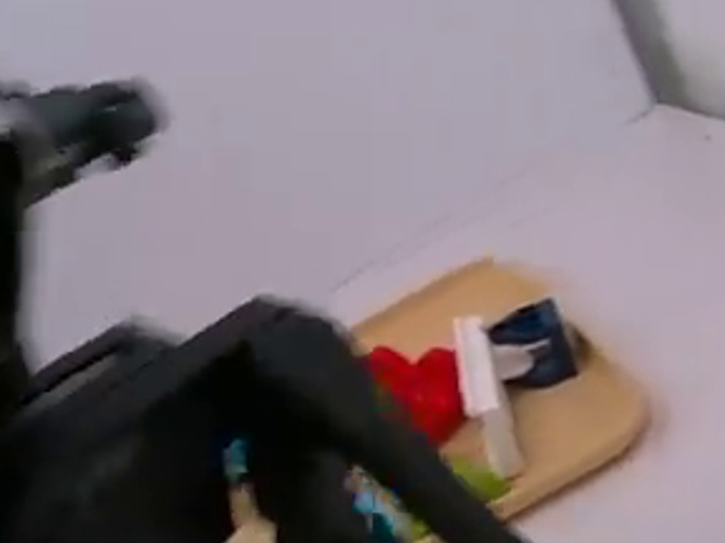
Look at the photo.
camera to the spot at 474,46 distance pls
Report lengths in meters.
0.770 meters.
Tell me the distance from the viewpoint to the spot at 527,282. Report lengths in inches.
24.4 inches.
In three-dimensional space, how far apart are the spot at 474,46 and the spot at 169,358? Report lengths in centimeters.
63.5 centimeters.
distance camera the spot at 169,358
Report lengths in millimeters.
175 millimeters.
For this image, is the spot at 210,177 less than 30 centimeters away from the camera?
No.
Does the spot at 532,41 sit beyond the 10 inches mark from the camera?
Yes.
